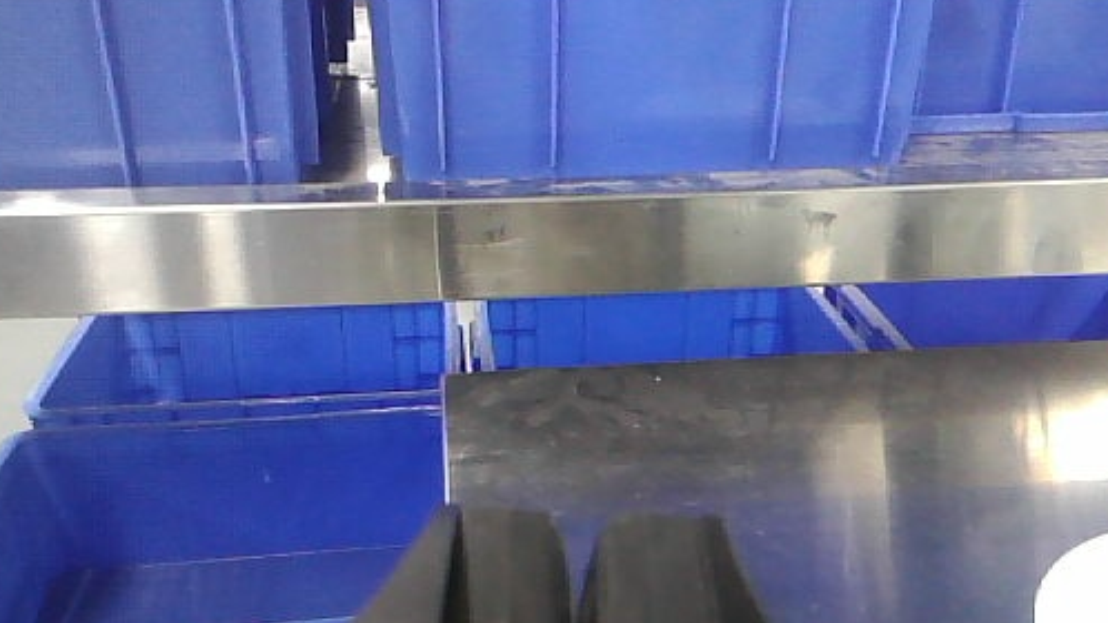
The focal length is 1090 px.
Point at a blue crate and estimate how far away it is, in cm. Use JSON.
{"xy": [579, 25], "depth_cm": 61.7}
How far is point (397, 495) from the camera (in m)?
1.15
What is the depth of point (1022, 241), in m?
0.62
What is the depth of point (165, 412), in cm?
109.5
